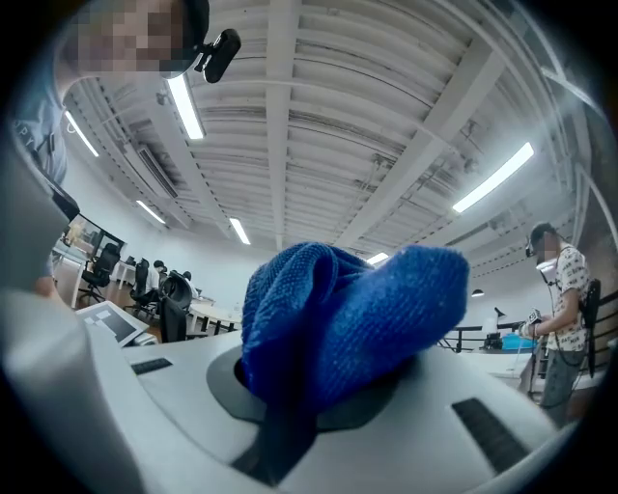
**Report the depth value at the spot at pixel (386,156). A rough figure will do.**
Somewhere near 143 centimetres.

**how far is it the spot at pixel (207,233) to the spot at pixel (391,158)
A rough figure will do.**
440 centimetres

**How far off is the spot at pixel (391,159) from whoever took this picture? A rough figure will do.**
About 145 centimetres.

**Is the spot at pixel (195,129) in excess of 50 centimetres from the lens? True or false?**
True

